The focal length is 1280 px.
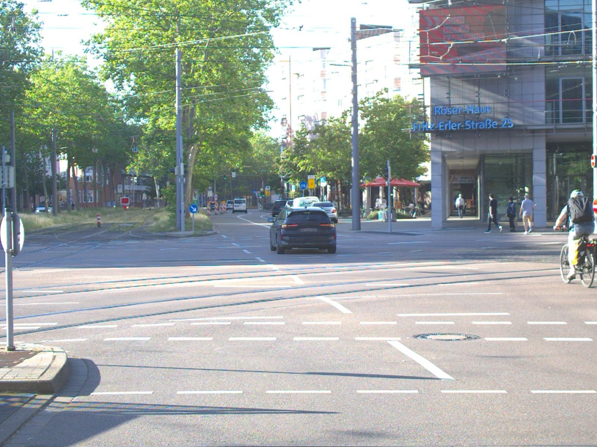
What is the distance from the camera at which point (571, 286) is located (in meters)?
22.0

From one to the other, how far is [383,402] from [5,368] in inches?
133

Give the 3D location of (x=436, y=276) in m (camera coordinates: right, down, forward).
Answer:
(2.76, 1.07, 25.61)

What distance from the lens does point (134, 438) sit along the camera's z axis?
27.4 ft

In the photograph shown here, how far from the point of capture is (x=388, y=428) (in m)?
8.65

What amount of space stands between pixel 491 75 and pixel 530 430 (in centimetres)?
5547

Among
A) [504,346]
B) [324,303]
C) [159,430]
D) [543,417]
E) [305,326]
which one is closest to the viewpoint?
[159,430]

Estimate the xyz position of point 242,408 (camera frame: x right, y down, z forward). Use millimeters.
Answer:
(-413, 1372, 9508)

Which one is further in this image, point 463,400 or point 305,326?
point 305,326

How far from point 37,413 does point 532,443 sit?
3593mm

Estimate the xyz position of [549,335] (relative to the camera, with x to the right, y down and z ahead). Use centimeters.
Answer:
(290, 128, 1481)

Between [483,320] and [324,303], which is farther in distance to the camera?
[324,303]

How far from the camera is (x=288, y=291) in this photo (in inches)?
853

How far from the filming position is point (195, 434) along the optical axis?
8.45m

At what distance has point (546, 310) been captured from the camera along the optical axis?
1773cm

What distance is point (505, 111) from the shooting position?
63.2m

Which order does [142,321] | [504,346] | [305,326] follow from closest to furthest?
1. [504,346]
2. [305,326]
3. [142,321]

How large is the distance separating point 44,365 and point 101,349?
238 centimetres

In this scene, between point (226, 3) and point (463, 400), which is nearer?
point (463, 400)

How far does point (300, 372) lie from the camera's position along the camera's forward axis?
11530mm

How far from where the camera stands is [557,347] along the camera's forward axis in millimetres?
13549

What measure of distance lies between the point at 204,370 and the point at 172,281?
13419 millimetres

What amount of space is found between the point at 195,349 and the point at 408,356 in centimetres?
228
